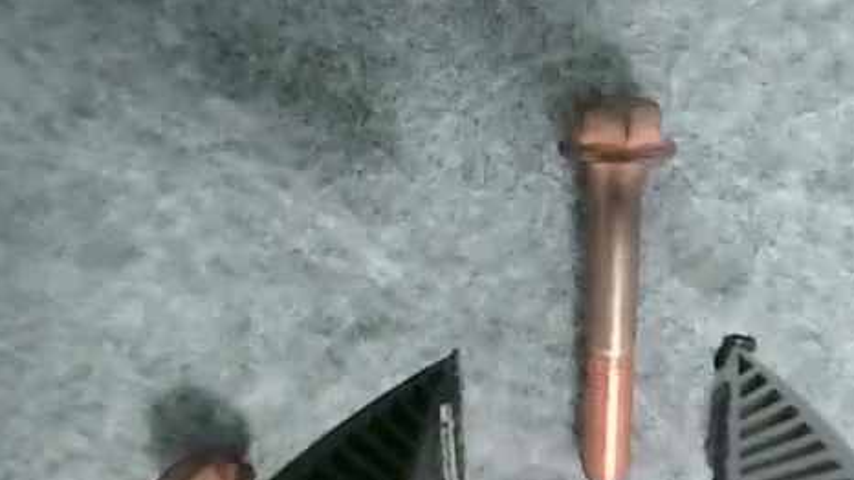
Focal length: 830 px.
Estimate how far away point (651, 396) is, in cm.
16.2
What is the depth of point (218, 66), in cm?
14.4
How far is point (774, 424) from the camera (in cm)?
10.1
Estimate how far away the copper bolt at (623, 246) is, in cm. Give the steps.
Actual size ≈ 6.2 cm
Endpoints: (616, 102), (632, 428)
Size in pixels = √((632 - 616)² + (428 - 102)²) = 326 px
Distance = focal length × actual size / size in pixels = 830 × 6.2 / 326 = 15.8 cm
